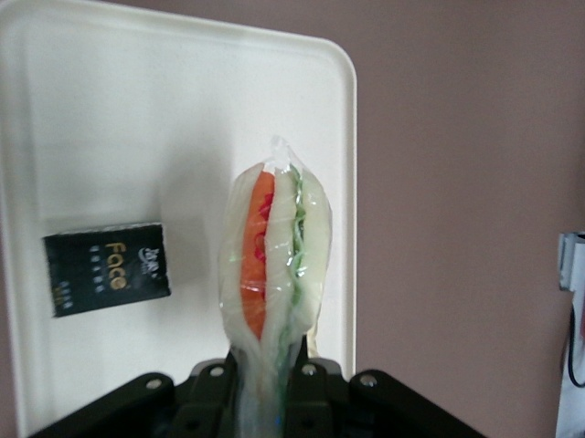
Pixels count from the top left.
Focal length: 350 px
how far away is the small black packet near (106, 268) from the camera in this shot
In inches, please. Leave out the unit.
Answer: 9.2
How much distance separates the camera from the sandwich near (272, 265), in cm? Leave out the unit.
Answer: 14.7
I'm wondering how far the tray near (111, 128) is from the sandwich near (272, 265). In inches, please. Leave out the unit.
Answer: 7.2
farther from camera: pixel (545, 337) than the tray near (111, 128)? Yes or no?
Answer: yes
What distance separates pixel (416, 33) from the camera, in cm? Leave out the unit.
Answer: 35.1
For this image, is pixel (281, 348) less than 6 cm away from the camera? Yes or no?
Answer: no
